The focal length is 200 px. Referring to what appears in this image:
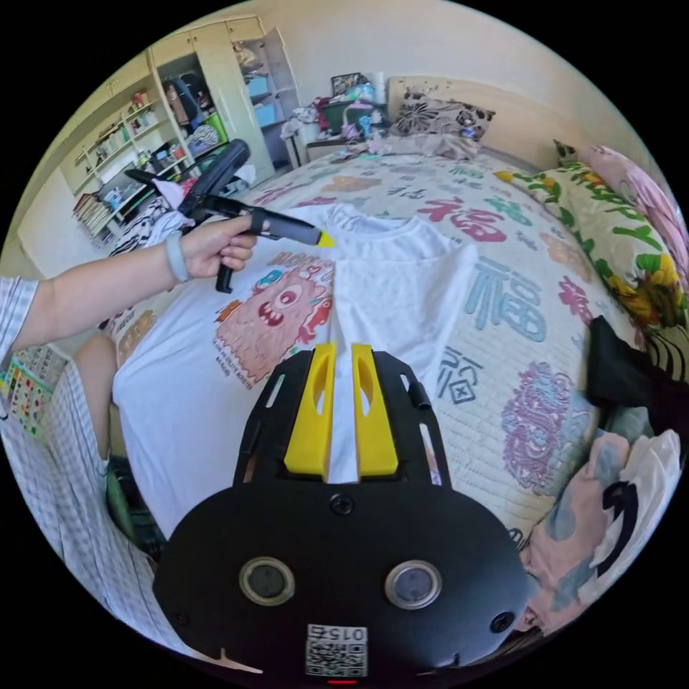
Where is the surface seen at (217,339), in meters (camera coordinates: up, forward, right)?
(0.017, 0.295, -0.213)

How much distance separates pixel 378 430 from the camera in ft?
0.227

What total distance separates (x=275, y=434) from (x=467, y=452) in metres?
0.208

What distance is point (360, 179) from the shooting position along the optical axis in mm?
559

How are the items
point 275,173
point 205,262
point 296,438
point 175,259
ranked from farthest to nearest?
point 275,173 > point 205,262 > point 175,259 > point 296,438

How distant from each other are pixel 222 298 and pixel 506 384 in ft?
1.607

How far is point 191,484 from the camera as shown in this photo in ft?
0.620

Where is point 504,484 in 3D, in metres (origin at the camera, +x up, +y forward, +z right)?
(-0.149, 0.151, 0.176)

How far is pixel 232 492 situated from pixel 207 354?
0.310 m

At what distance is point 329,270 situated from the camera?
0.323 metres

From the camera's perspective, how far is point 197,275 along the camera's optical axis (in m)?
0.229

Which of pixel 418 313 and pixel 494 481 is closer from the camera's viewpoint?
pixel 494 481

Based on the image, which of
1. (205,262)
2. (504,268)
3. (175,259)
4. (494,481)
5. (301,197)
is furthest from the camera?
(301,197)

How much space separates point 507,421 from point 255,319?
0.378 m

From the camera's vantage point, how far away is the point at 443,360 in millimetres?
228

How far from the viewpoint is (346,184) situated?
0.542 meters

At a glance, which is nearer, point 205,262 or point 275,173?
point 205,262

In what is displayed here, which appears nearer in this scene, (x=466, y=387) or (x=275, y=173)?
(x=466, y=387)

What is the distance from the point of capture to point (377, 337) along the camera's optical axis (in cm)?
25.5

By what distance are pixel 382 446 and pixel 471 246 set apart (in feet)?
1.328

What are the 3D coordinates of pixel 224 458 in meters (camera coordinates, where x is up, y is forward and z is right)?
(-0.134, 0.202, -0.152)

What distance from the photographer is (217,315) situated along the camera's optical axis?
324 mm

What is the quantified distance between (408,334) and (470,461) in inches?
6.69
